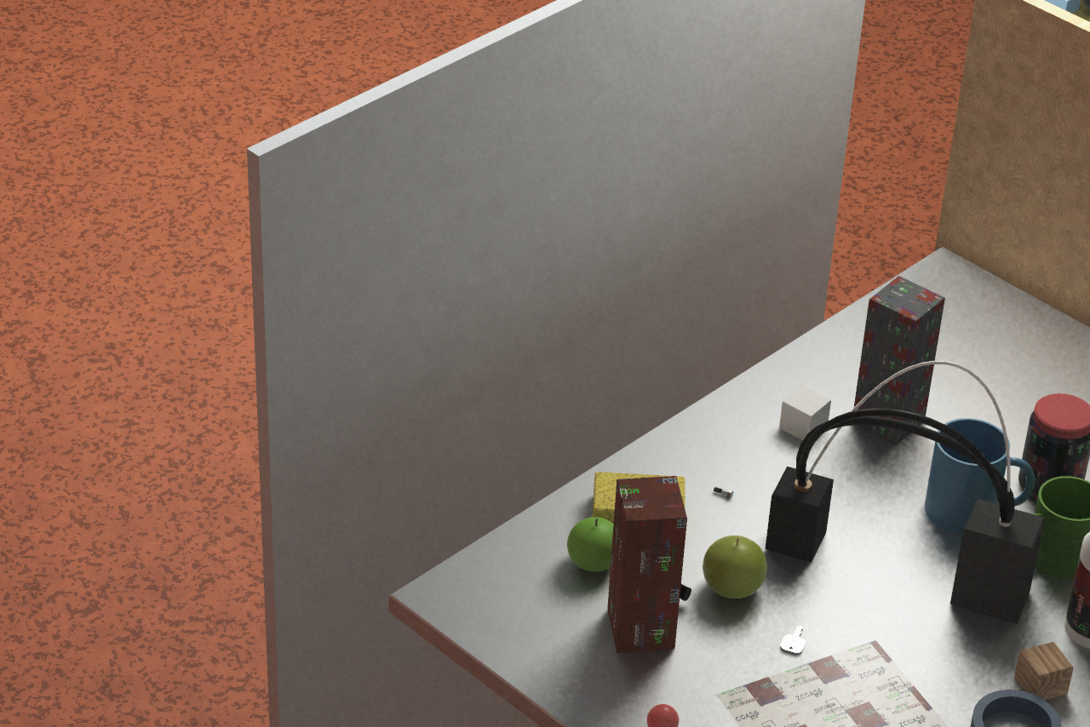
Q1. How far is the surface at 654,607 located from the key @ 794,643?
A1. Around 0.18 metres.

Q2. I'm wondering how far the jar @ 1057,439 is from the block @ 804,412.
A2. Straight line: 0.31 metres.

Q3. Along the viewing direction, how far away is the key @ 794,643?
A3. Maybe 2.98 metres.

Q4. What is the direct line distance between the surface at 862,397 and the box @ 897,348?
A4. Roughly 0.10 metres.

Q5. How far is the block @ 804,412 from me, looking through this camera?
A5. It's roughly 3.25 metres from the lens.

